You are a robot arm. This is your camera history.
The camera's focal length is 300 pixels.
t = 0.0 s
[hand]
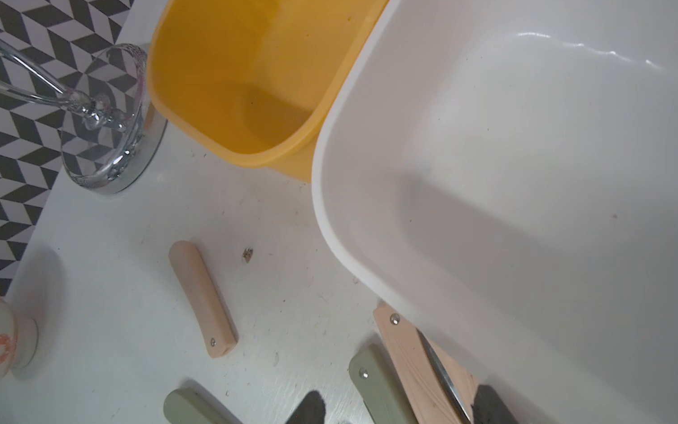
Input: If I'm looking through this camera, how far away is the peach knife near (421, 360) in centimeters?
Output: 15 centimeters
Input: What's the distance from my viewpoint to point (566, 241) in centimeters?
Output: 14 centimeters
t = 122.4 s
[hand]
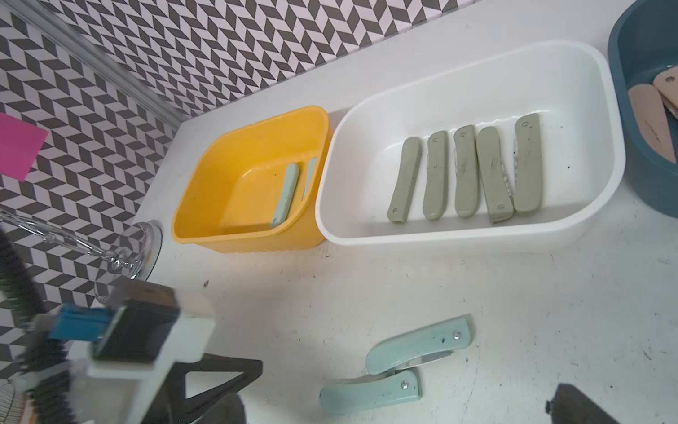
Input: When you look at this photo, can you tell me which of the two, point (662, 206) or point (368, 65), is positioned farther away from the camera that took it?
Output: point (368, 65)
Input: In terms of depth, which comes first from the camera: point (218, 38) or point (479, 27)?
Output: point (479, 27)
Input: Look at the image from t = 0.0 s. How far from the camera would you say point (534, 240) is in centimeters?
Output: 14 centimeters
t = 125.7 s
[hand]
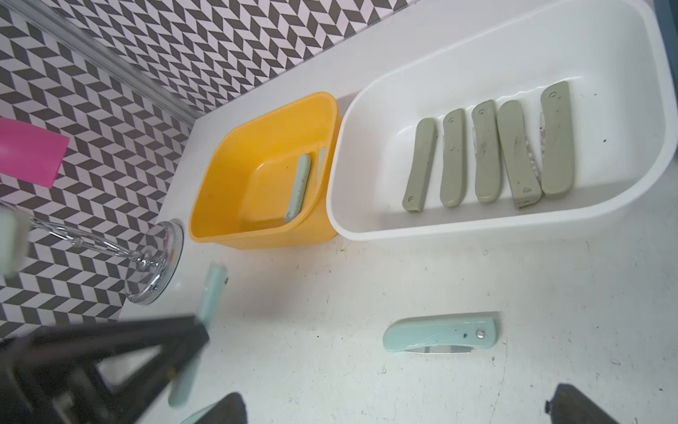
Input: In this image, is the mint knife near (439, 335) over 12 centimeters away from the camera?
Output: yes
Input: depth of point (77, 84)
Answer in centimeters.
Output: 68 centimeters
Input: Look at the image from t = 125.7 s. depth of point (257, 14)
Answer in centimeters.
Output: 55 centimeters
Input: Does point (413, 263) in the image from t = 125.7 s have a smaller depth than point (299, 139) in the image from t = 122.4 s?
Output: yes
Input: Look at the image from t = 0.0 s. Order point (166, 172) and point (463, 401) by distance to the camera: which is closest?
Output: point (463, 401)
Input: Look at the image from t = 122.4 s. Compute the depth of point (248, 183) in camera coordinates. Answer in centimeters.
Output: 51 centimeters
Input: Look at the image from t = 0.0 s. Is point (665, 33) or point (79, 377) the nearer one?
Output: point (665, 33)
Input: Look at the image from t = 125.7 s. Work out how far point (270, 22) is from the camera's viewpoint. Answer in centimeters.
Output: 56 centimeters
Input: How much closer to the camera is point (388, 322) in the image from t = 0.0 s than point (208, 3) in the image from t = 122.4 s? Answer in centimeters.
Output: 39 centimeters
